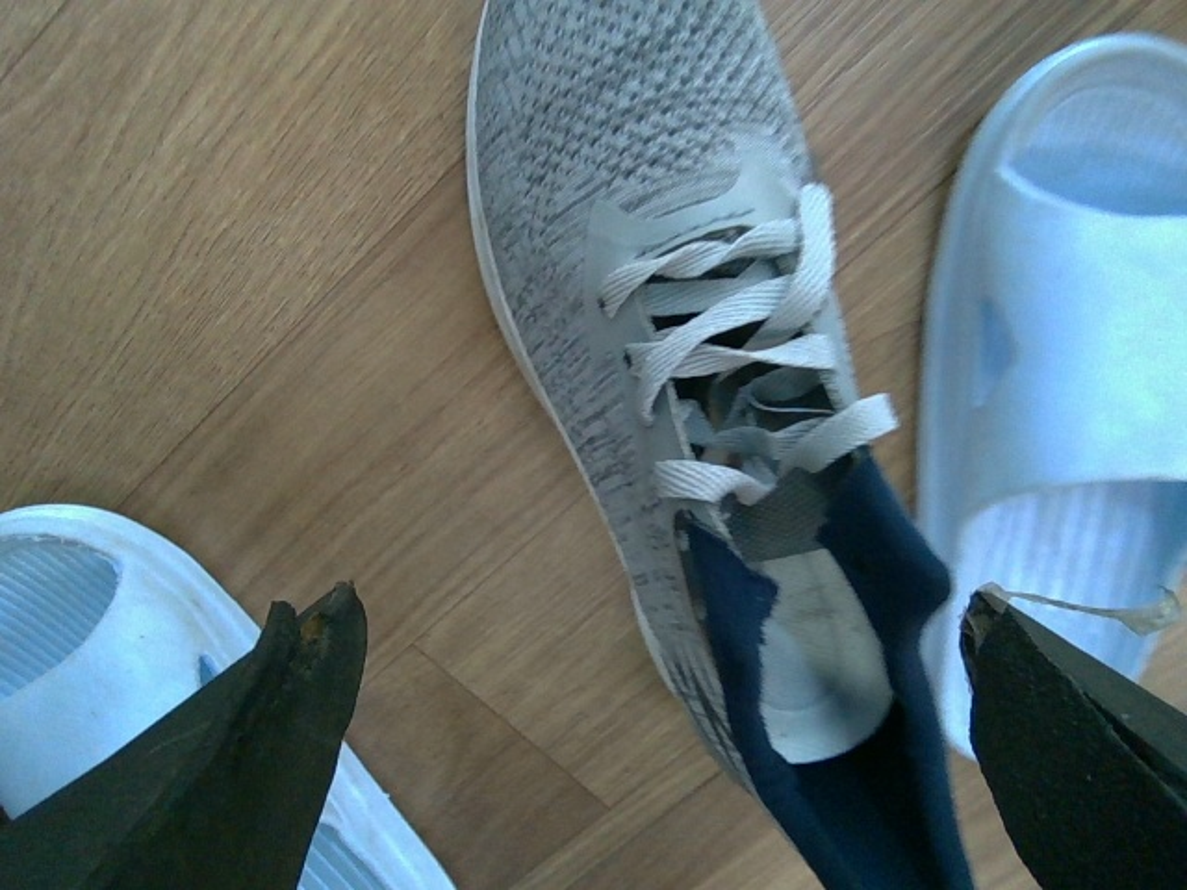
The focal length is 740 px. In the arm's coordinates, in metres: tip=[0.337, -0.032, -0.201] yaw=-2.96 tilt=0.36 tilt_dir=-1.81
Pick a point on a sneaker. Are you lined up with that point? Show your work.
Sneaker: at (653, 208)
Going straight down, the gripper lands at: (545, 430)
Gap right in the image ≈ 0.015 m
Gap up in the image ≈ 0.062 m
Image right, in the arm's axes = (cos(yaw), sin(yaw)) = (cos(-2.96), sin(-2.96)) = (-0.984, -0.181)
Image up, in the arm's axes = (-sin(yaw), cos(yaw)) = (0.181, -0.984)
Move = gap right * image right + gap up * image up = 0.015 * (-0.984, -0.181) + 0.062 * (0.181, -0.984) = (-0.004, -0.064) m
Goal = tip + move = (0.337, -0.032) + (-0.004, -0.064) = (0.333, -0.096) m
Length of the move = sqrt((-0.004)^2 + (-0.064)^2) = 0.064 m
Lined up (within 0.02 m)? 0.064 >= 0.02, so no
